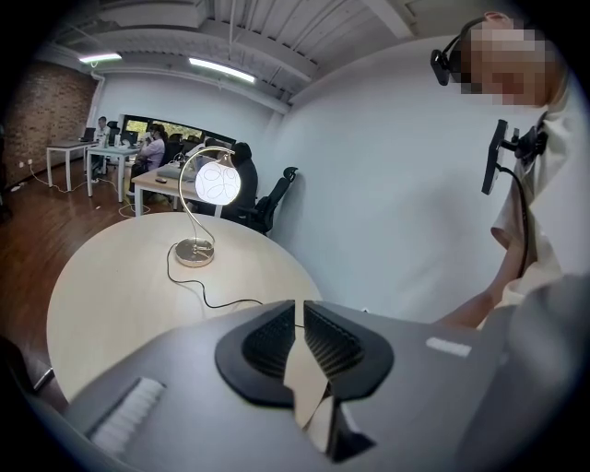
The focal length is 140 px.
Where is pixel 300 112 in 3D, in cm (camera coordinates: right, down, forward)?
(4.4, -212.5, 196.0)

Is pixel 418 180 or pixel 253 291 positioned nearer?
pixel 253 291

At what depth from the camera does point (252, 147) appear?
315.0 centimetres

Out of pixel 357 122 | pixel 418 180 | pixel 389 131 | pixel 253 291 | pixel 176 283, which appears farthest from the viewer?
pixel 357 122

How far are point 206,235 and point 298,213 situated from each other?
1000mm

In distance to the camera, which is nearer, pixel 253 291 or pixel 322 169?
pixel 253 291

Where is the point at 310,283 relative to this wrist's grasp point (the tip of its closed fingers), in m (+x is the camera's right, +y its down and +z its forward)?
(0.052, 0.174, 0.526)

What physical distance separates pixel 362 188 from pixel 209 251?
93.6cm

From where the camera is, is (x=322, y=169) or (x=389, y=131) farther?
(x=322, y=169)

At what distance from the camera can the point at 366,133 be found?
85.7 cm

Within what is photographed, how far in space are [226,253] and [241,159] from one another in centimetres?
114.6

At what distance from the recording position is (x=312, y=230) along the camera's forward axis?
4.042 feet

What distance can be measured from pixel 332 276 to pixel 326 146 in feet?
3.980

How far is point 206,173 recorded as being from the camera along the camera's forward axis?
1.039 feet

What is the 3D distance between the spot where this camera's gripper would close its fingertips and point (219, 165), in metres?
0.400

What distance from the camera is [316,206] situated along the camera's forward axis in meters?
1.230

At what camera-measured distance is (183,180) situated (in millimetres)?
973

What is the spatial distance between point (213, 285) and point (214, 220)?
0.450 meters

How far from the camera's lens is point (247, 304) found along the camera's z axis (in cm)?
40.7

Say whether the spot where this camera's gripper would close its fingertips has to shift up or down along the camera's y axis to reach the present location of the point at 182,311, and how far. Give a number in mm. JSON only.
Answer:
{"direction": "down", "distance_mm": 151}

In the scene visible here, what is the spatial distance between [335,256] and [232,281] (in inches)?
28.08

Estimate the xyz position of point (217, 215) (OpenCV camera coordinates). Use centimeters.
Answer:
(-65.8, -16.5, 104.6)

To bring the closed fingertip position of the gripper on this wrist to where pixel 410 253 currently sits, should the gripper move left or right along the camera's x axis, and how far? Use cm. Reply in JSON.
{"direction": "right", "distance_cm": 54.5}

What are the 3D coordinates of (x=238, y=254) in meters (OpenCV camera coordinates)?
(-0.263, 0.087, 0.590)

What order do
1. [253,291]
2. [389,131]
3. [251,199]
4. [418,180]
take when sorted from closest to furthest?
[253,291], [418,180], [389,131], [251,199]

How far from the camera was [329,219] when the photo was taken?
1074 millimetres

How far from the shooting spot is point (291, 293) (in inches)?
20.96
